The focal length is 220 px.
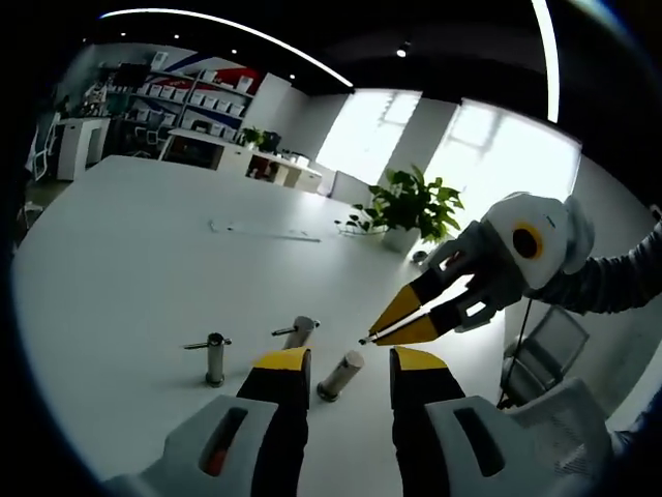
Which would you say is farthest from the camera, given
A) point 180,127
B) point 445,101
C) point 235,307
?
point 180,127

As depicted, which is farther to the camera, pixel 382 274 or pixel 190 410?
pixel 382 274

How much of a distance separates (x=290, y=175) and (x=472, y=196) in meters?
2.65

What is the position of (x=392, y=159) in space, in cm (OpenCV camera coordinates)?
(69.2, -135.7, 293.3)

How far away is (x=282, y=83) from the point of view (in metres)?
4.05

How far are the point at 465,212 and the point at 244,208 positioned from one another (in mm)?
2494

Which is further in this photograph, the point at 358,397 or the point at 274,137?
the point at 274,137

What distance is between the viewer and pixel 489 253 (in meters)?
0.16

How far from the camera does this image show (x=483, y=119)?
209.3 cm

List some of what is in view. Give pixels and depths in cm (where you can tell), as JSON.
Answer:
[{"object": "potted plant", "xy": [414, 207], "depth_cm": 81.0}, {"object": "white power strip", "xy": [264, 230], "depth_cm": 49.9}, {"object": "thin cotter pin", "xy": [363, 340]}]

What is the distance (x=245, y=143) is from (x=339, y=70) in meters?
2.67

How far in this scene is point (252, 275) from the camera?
0.33 metres

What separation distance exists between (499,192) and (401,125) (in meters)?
1.88

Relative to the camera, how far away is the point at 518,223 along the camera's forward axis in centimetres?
11.2

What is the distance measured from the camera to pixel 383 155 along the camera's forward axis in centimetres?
324.3

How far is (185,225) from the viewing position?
0.34 metres

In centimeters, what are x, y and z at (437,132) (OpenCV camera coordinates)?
(124.6, -164.3, 245.5)

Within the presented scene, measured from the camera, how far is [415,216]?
0.80 m
